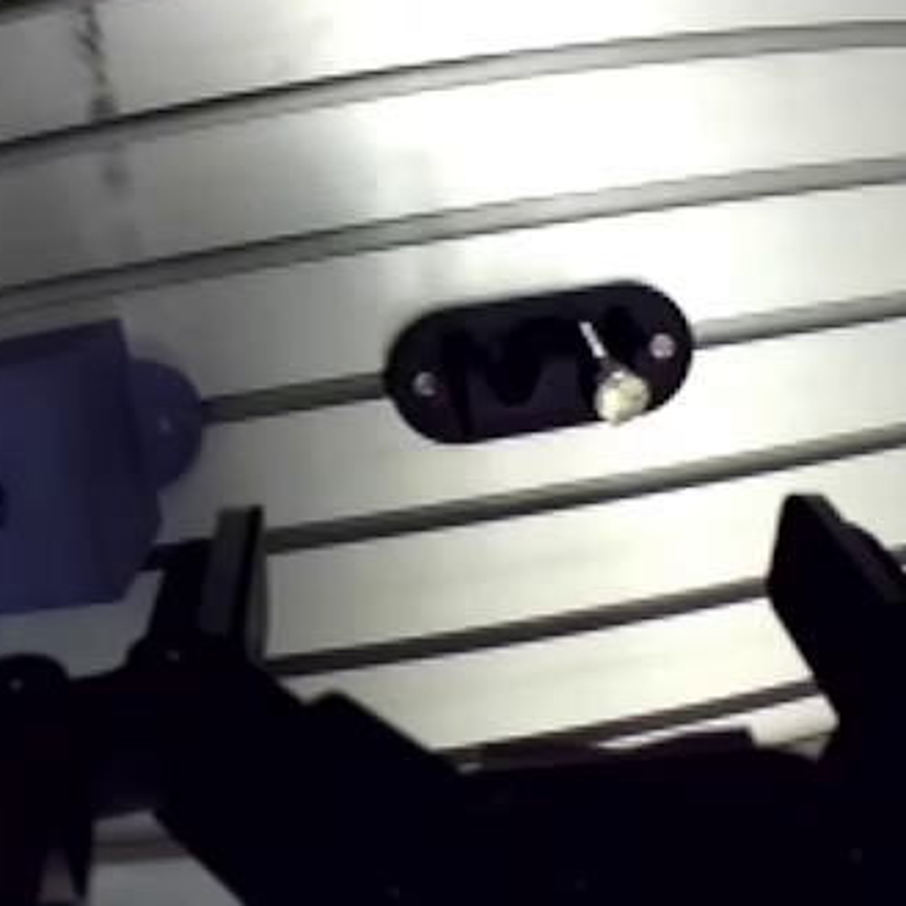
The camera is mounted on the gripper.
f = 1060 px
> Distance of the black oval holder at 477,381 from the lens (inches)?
13.5 inches
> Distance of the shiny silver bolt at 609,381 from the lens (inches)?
12.0 inches
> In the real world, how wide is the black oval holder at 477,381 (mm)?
45 millimetres
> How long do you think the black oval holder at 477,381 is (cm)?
10.6 centimetres
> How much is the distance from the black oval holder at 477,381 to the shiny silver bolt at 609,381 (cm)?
5.1 centimetres
